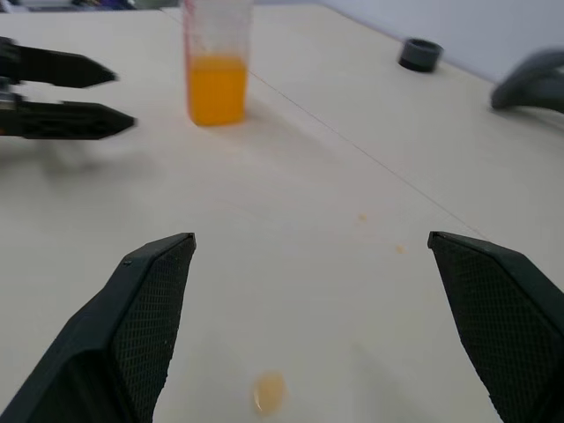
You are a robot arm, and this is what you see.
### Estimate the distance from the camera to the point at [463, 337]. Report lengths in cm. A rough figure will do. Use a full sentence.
The camera is separated from the point at [463, 337] by 8 cm.

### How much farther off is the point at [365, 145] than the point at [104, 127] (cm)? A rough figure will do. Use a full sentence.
The depth gap between the point at [104, 127] and the farther point at [365, 145] is 11 cm.

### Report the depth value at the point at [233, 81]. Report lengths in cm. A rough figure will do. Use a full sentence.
The image puts the point at [233, 81] at a depth of 34 cm.

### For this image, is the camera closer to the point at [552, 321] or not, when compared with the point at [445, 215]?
yes

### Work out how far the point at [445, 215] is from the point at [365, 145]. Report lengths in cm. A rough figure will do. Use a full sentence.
The segment joining the point at [445, 215] and the point at [365, 145] has a length of 12 cm.

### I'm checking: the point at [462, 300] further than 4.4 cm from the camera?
yes

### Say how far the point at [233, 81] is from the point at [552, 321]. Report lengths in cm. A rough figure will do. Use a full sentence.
As the crow flies, the point at [233, 81] to the point at [552, 321] is 33 cm.

